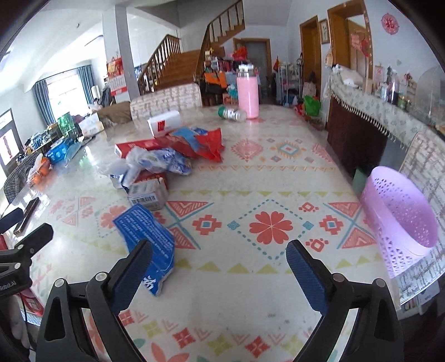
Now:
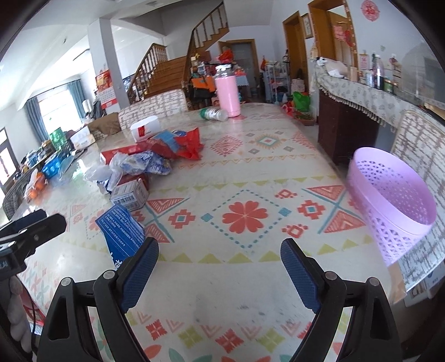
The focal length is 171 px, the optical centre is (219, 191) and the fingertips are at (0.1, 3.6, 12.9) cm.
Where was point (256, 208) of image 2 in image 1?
[281, 219]
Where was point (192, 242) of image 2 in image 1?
[220, 250]
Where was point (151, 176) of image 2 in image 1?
[171, 175]
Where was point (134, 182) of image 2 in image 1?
[155, 181]
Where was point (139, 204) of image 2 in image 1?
[160, 205]
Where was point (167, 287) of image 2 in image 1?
[194, 295]
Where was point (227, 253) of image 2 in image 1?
[255, 264]
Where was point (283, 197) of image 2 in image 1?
[306, 211]
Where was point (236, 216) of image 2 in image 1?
[263, 226]
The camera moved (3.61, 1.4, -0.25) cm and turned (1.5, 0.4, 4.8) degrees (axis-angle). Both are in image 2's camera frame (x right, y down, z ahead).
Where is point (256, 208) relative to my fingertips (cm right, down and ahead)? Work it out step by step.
Match in image 1: (281, 219)
Lens distortion: too large to triangulate
Depth by eye ≈ 21.1 cm
Right of the camera = (x − centre x) × depth ÷ focal length = (256 − 219) × 21.1 ÷ 171 = 4.6 cm
Down from the camera = (y − centre y) × depth ÷ focal length = (208 − 191) × 21.1 ÷ 171 = 2.1 cm
From the fingertips = (right, down, depth) − fingertips = (4.6, 2.1, 21.1) − (0.1, 3.6, 12.9) = (4.5, -1.5, 8.2) cm
Would closing now pinch that exact spot? no
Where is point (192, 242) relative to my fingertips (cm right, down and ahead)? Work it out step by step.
Match in image 1: (220, 250)
Lens distortion: small
With the camera's turn undone = (220, 250) rotated by (-1.5, -0.4, -4.8) degrees = (224, 255)
Disparity in x = 224 − 192 = 32 px
Pixels from centre = 224 − 219 = 5 px
Depth = (focal length × move right − pixels from centre × move ahead) ÷ disparity = (171 × 3.61 − 5 × (-0.25)) ÷ 32 = (617.31 − (-1.25)) ÷ 32 = 618.56 ÷ 32 = 19.3 cm
Right of the camera ≈ -3.1 cm
Down from the camera ≈ 5.9 cm
From the fingertips = (right, down, depth) − fingertips = (-3.1, 5.9, 19.3) − (0.1, 3.6, 12.9) = (-3.2, 2.3, 6.4) cm
Would closing now pinch that exact spot? no
